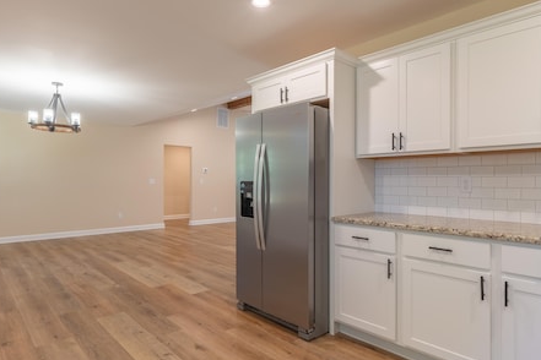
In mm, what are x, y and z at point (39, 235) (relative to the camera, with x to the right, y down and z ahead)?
(-4547, 1105, 6813)

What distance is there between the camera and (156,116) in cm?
695

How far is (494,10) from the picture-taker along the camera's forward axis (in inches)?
93.3

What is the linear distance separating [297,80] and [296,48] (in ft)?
1.72

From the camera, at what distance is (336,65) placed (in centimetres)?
262

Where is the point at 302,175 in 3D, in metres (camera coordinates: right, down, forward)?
(0.24, -0.03, 2.57)

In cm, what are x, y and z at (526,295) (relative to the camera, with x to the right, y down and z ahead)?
(133, 60, 174)

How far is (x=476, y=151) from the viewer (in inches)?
85.9

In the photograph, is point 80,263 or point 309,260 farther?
point 80,263

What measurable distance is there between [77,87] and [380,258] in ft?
14.3

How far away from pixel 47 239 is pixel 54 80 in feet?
13.0

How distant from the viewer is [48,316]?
3051 millimetres

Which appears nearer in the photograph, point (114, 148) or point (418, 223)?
point (418, 223)

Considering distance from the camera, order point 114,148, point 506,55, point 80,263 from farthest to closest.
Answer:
1. point 114,148
2. point 80,263
3. point 506,55

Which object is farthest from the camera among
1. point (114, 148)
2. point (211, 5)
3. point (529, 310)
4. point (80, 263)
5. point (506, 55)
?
point (114, 148)

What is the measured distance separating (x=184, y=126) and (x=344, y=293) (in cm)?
712

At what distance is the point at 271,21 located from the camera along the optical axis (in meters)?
2.66

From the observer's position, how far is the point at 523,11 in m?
1.96

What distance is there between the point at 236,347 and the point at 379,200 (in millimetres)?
1655

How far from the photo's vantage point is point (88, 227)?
741 centimetres

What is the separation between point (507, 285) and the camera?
1801mm

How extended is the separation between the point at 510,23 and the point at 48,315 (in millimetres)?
4169

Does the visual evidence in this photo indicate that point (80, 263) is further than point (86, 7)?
Yes
